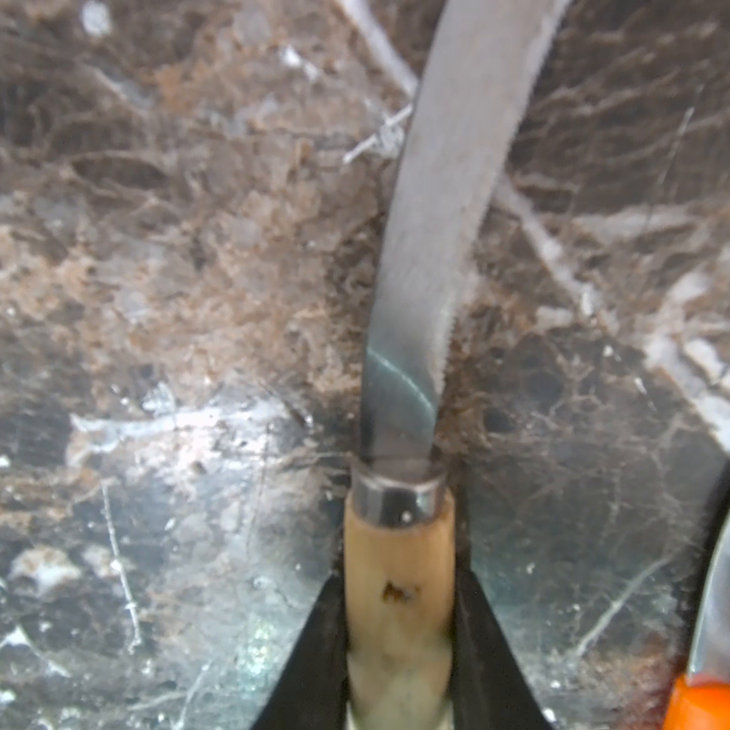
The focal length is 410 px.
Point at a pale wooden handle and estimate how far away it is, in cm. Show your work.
Position in the image: (400, 564)
Edges: (346, 611), (451, 611)
Span in the image = 451 - 346 = 105 px
Real span ≈ 1.9 cm
Distance from the camera = focal length · real span / span in the image = 410 · 1.9 / 105 = 7.4 cm
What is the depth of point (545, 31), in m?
0.062
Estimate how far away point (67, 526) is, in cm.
8.9
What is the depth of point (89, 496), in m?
0.087
